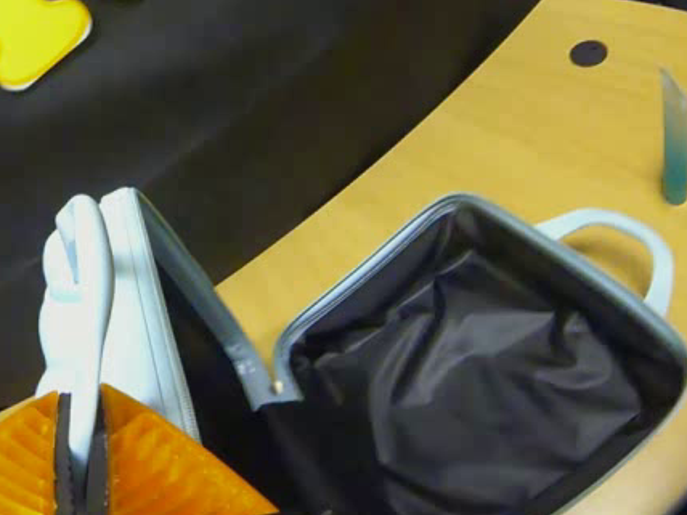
Operator: Could you figure out which of the surface at (10,238) and the surface at (342,148) is farther away? Use a full sentence.
Robot: Given the surface at (10,238) and the surface at (342,148), the farther one from the lens is the surface at (342,148).
Operator: Which is the more faraway one, the surface at (228,260) or the open suitcase at (483,376)? Use a full sentence.
Robot: Comparing the open suitcase at (483,376) and the surface at (228,260), the more distant object is the surface at (228,260).
Operator: What distance separates the surface at (426,45) from the open suitcase at (483,376)? Answer in centimeters. Use a full sentence.
Robot: The distance separating the surface at (426,45) and the open suitcase at (483,376) is roughly 39.9 centimetres.
Operator: Which sits further from the lens, the surface at (426,45) or the surface at (7,244)? Use a full sentence.
Robot: Ranking the surface at (7,244) and the surface at (426,45) by depth, the farther comes out as the surface at (426,45).
Operator: Estimate the camera's range to the surface at (406,374). Answer in centimeters. Use a full sentence.
Robot: From where the picture was taken, the surface at (406,374) is about 42.2 centimetres away.
Operator: What's the range from the camera to the surface at (239,56)? Answer in centimeters. Use a full sentence.
Robot: The camera's distance to the surface at (239,56) comes out to 44.6 centimetres.
Operator: How distant is the surface at (342,148) from the surface at (10,238)? Answer in centimeters. Use a full sentence.
Robot: Measured in 3D, the distance from the surface at (10,238) to the surface at (342,148) is 37.7 centimetres.
Operator: What's the as-the-crow-flies distance from the surface at (239,56) to the surface at (228,260)? Answer in centimeters. Use a full sentence.
Robot: From the surface at (239,56) to the surface at (228,260) it is 25.7 centimetres.
